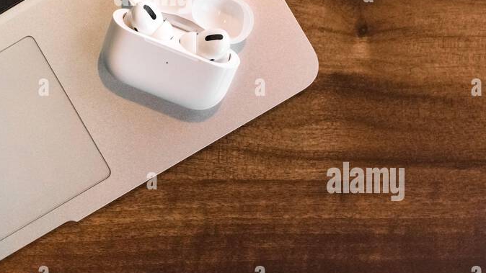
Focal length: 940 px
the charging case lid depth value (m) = 0.44
